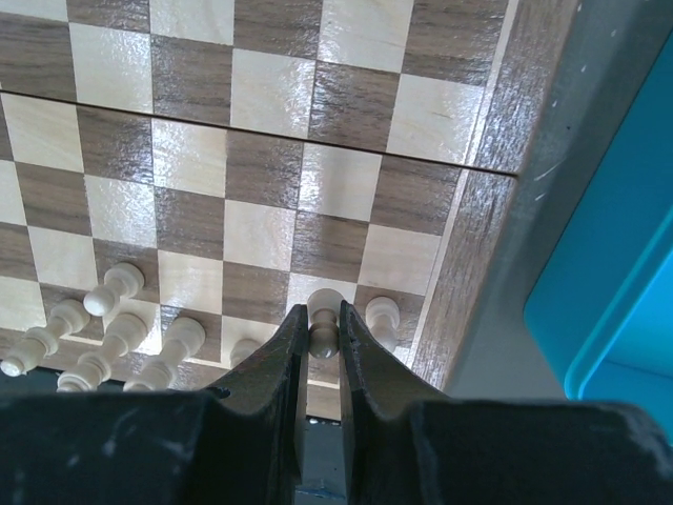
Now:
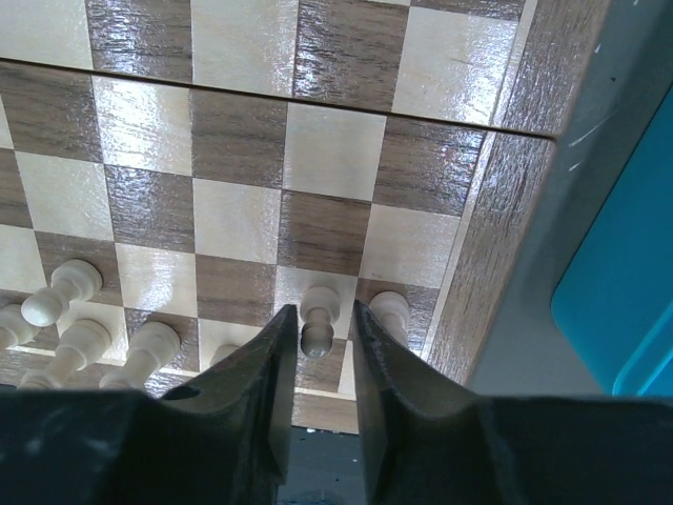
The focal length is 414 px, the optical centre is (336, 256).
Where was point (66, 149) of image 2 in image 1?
[125, 174]
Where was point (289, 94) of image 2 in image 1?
[305, 136]
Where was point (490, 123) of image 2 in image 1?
[465, 162]
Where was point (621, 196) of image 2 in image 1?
[578, 222]
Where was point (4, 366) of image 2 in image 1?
[54, 353]
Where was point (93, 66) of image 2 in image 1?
[152, 111]
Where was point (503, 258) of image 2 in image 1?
[477, 271]
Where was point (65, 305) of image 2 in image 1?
[117, 300]
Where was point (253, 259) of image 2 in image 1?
[271, 266]
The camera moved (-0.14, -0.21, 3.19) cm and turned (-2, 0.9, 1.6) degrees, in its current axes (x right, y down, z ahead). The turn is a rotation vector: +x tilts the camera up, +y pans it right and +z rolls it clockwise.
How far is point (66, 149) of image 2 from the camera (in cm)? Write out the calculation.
Match in image 1: (125, 174)
Lens distortion: small
Without the rotation = (125, 174) rotated by (2, -0.9, -1.6) degrees = (113, 164)
Parallax in x = 113 - 66 = 47 px
Pixels from centre = 113 - 336 = -223 px
Depth = (focal length * move right - pixels from centre * move ahead) / parallax = (414 * (-0.14) - (-223) * 3.19) / 47 = (-57.96 - (-711.37)) / 47 = 653.41 / 47 = 13.9 cm
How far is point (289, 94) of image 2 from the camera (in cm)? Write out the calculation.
Match in image 1: (305, 136)
Lens distortion: small
Without the rotation = (305, 136) rotated by (2, -0.9, -1.6) degrees = (294, 121)
Parallax in y = 121 - 94 = 27 px
Pixels from centre = 121 - 256 = -135 px
Depth = (focal length * move down - pixels from centre * move ahead) / parallax = (414 * (-0.21) - (-135) * 3.19) / 27 = (-86.94 - (-430.65)) / 27 = 343.71 / 27 = 12.7 cm
